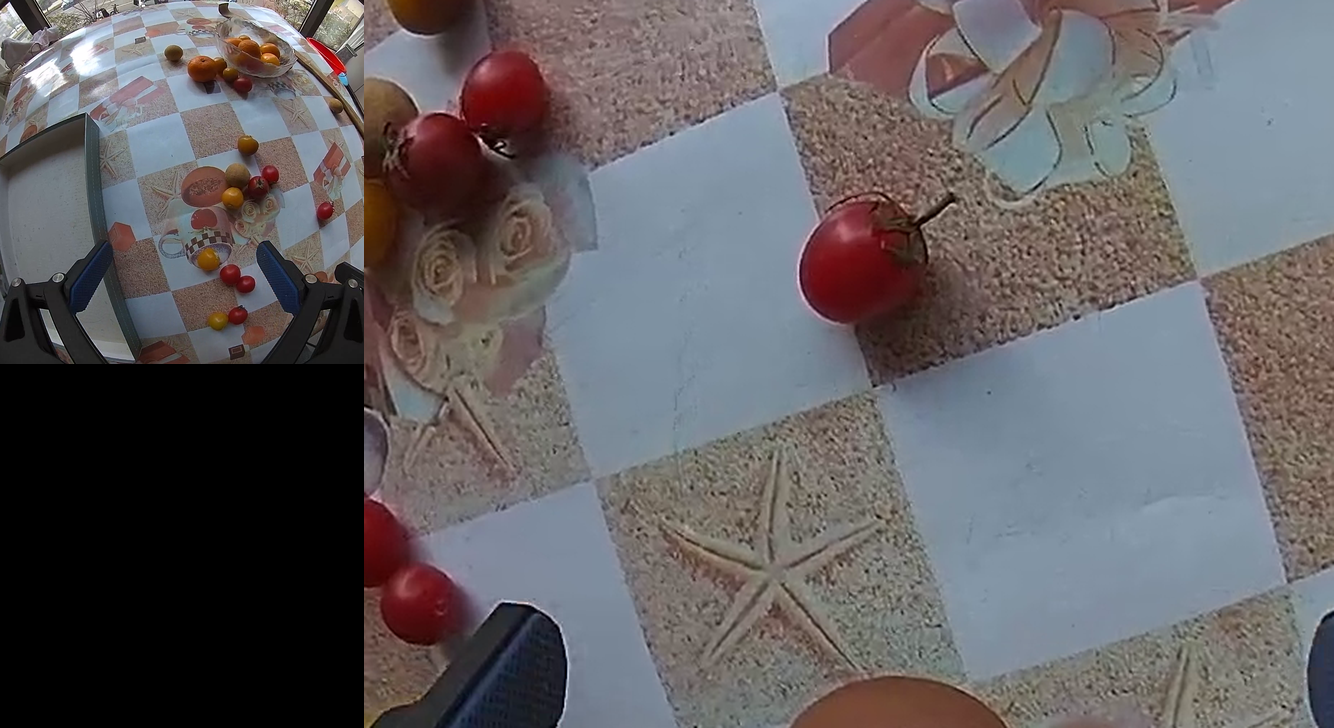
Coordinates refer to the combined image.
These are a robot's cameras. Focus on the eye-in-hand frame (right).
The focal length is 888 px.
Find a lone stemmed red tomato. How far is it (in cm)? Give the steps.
Pixel: (863, 260)
Edges: (842, 325), (889, 196)
Span in the image = √((889 − 842)² + (325 − 196)²) = 137 px
Physical span ≈ 2.4 cm
Depth = focal length × physical span ÷ span in the image = 888 × 2.4 ÷ 137 = 15.6 cm
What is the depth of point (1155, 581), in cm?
16.3
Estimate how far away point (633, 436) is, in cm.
17.9
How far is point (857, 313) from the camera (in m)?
0.16
